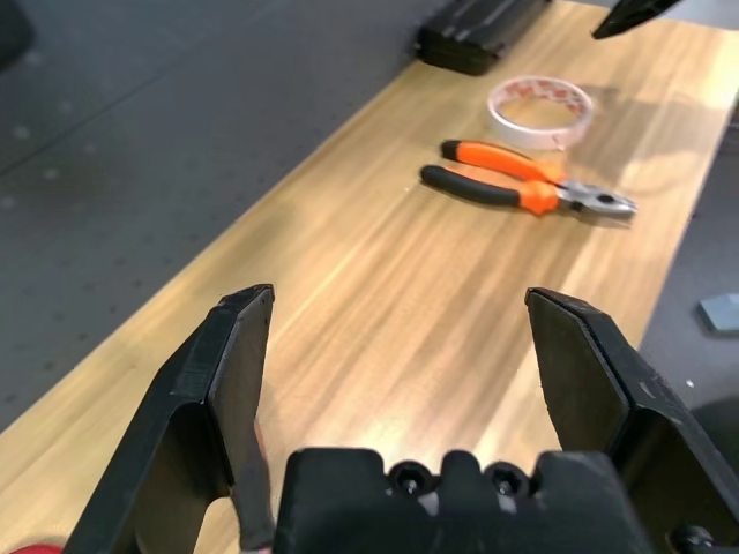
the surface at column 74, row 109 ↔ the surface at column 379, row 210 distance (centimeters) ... 20
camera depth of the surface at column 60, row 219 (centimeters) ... 25
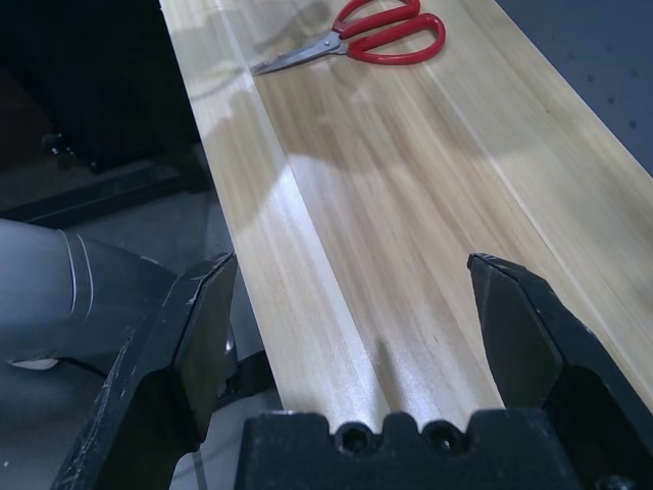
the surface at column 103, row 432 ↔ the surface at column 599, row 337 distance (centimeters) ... 26
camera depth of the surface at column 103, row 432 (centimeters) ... 7
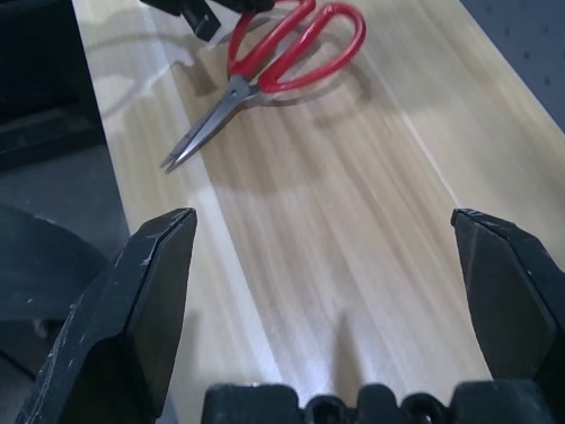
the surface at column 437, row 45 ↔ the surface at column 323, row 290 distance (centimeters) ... 21
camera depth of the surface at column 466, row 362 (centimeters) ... 23
